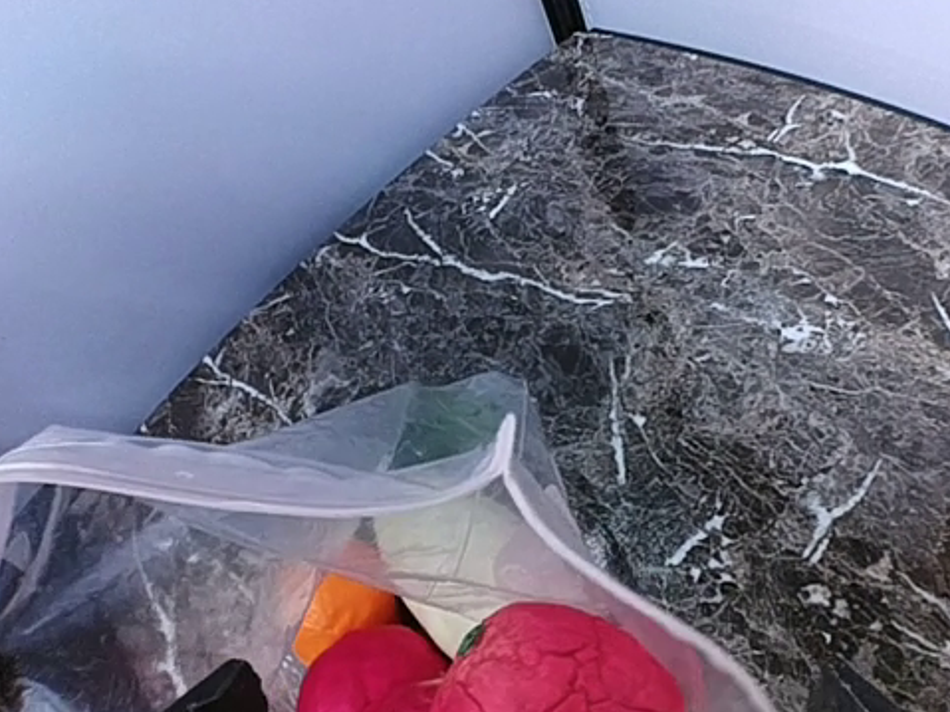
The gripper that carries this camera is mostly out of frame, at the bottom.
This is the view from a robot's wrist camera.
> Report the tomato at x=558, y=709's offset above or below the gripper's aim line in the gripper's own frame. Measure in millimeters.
down 65
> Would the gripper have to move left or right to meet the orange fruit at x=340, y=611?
left
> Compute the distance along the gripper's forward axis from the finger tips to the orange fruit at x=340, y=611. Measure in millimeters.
155
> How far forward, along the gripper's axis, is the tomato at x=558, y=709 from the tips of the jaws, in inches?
1.8
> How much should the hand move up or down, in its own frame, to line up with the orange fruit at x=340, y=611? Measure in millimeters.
down 145
